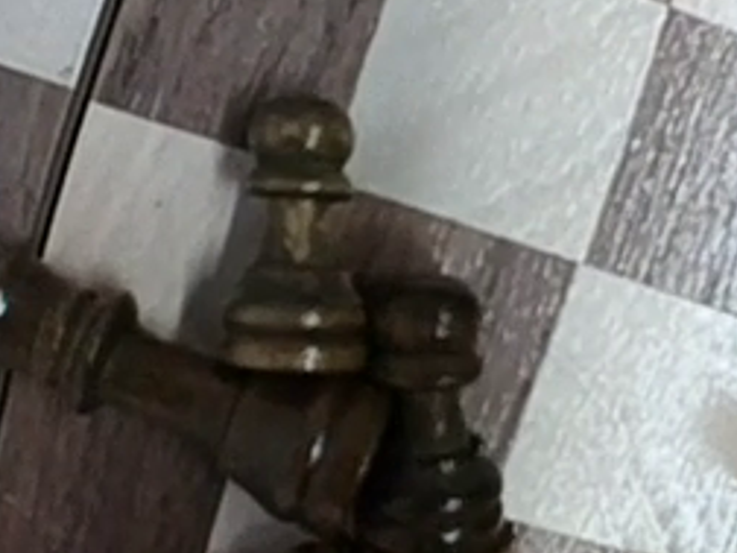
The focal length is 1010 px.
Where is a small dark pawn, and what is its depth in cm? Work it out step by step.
Pixel: (293, 317)
Opposite edges: (293, 98), (293, 373)
Apparent size = 373 − 98 = 275 px
Actual size ≈ 2.7 cm
Distance = focal length × actual size / apparent size = 1010 × 2.7 / 275 = 9.9 cm
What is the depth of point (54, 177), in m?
0.108
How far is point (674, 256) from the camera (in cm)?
11.1
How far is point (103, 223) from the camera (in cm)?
10.8
